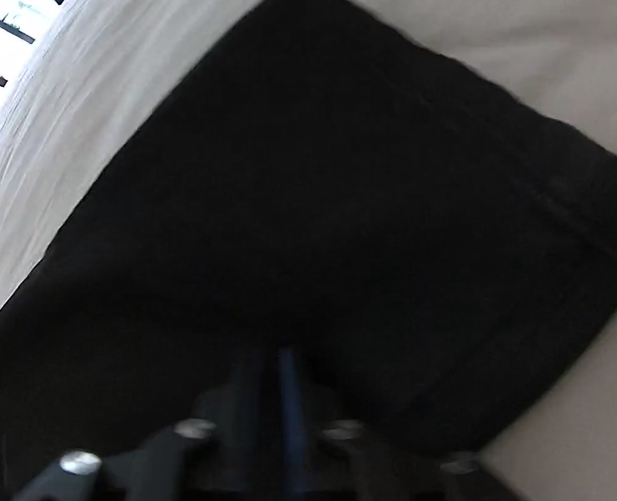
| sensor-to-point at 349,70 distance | 14.1cm |
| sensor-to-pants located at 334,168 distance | 13.8cm |
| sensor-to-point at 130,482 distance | 5.8cm |
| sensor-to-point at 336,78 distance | 14.3cm |
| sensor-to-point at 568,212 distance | 9.3cm |
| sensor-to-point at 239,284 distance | 14.4cm |
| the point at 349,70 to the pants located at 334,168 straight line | 4.3cm |
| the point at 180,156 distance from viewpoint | 16.4cm |
